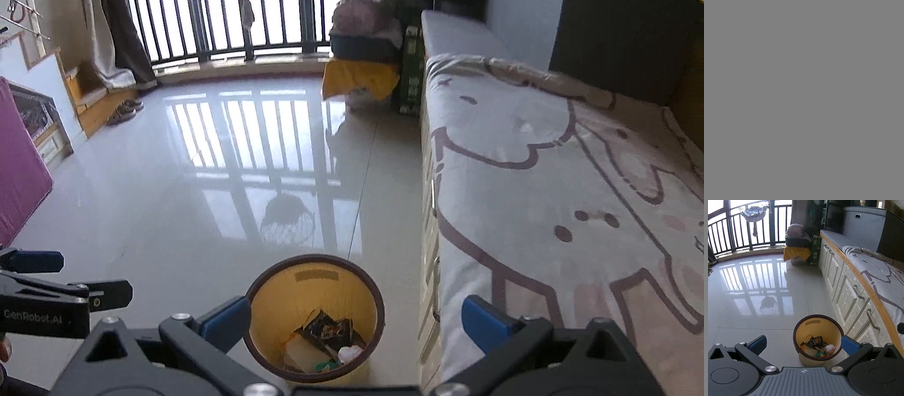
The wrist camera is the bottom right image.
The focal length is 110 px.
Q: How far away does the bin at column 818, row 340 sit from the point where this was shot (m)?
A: 0.66 metres, roughly.
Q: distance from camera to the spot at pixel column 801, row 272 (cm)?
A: The spot at pixel column 801, row 272 sits about 141 centimetres away.
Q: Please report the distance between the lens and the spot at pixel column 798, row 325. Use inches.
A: Maybe 21 inches.
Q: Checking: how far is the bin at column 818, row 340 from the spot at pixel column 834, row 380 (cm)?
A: roughly 65 centimetres
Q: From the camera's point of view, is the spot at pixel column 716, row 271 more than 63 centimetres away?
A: Yes.
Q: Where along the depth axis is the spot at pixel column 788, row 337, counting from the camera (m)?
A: I'd say 0.75 metres.
